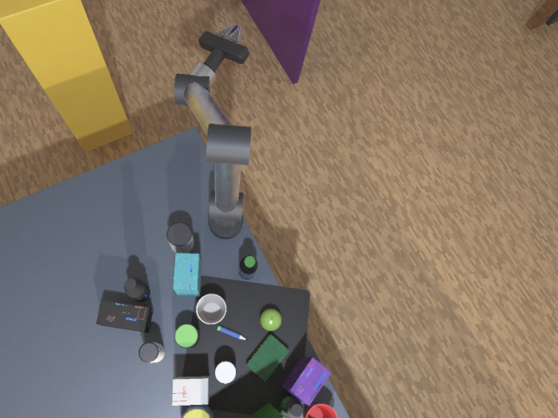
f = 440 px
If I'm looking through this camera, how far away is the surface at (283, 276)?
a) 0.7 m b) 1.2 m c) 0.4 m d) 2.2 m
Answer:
d)
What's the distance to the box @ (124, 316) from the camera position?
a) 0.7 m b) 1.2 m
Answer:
b)
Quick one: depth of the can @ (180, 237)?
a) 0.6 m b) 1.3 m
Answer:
b)
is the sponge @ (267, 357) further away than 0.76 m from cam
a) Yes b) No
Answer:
a)
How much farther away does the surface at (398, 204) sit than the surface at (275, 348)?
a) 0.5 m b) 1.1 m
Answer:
b)
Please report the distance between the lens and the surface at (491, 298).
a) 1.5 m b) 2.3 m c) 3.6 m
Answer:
b)
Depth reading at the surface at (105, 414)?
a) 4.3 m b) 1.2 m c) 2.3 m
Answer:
b)
